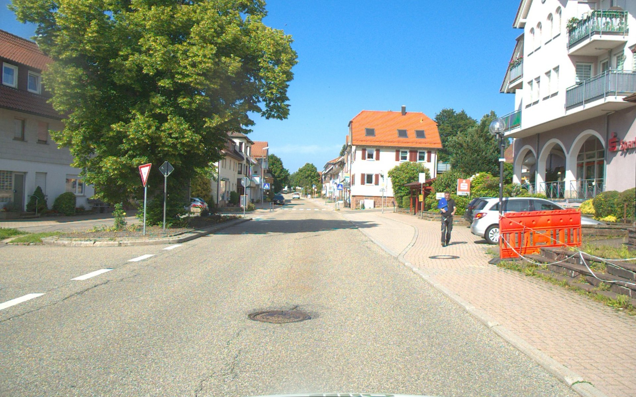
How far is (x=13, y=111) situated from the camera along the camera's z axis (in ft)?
89.8

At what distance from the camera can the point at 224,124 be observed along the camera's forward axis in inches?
762

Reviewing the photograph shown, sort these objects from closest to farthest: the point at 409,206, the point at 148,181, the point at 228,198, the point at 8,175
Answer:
the point at 148,181
the point at 8,175
the point at 409,206
the point at 228,198

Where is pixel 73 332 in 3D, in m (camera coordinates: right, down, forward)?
(-2.88, 1.52, 6.16)

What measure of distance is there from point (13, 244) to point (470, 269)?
15.0m

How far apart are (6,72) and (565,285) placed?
29735mm

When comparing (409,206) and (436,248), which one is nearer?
(436,248)

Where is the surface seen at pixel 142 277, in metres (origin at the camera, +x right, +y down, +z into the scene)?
(-3.57, 1.55, 10.55)

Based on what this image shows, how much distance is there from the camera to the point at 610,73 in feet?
73.0

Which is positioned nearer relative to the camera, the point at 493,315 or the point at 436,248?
the point at 493,315

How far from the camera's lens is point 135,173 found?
2061cm

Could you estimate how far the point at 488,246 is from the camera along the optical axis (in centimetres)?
1732

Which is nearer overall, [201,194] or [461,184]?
[461,184]

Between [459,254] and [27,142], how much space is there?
82.8 ft

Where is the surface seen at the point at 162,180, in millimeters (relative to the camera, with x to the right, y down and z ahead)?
(-6483, -577, 21635)

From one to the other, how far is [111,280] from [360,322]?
18.6 ft

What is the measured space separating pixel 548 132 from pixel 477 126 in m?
8.14

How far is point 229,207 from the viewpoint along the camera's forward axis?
2477 inches

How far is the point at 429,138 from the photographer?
65.2 m

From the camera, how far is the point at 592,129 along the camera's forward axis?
26.6m

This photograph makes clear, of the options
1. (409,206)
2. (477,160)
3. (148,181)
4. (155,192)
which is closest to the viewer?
(148,181)

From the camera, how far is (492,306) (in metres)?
7.64

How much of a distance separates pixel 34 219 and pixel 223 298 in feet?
83.5
